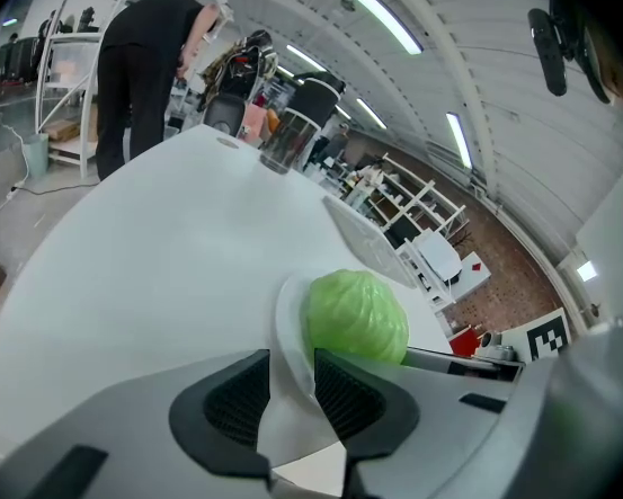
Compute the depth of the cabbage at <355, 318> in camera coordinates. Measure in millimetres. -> Depth: 107 mm.
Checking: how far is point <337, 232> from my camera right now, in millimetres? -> Point <337, 232> sits about 354 mm away.
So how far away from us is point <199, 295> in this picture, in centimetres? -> Depth: 9.7 cm.
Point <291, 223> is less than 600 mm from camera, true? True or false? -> True.
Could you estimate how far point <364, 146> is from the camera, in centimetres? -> It's about 569.4 cm away.
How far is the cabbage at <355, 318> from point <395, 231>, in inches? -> Roughly 152.9 in in a straight line.
